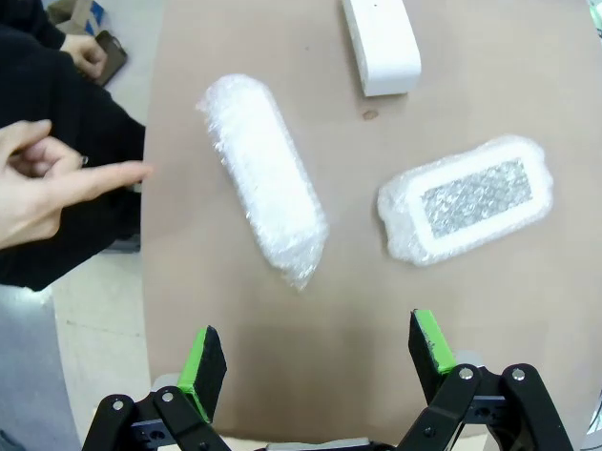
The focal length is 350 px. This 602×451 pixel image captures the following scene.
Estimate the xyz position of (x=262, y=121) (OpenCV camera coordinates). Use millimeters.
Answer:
(-29, -80, 257)

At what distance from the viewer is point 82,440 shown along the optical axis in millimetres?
1342

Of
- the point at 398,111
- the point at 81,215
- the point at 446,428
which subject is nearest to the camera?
the point at 446,428

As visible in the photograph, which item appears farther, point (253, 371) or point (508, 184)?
point (253, 371)

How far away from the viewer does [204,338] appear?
0.408ft

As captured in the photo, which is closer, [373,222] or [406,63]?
[406,63]

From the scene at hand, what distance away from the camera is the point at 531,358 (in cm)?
31.4

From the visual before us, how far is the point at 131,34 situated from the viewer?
130.9 centimetres

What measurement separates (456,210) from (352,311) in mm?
139

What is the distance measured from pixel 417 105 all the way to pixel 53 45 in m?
0.513

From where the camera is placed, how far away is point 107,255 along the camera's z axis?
1292 millimetres

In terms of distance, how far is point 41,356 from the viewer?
4.599 feet

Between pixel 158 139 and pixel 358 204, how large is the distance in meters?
0.222

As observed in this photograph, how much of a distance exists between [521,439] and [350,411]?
29.8cm

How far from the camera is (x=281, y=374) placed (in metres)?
0.337

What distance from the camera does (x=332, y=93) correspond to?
0.331m

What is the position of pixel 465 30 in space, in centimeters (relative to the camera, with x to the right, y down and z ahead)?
(18.6, -22.2, 31.7)
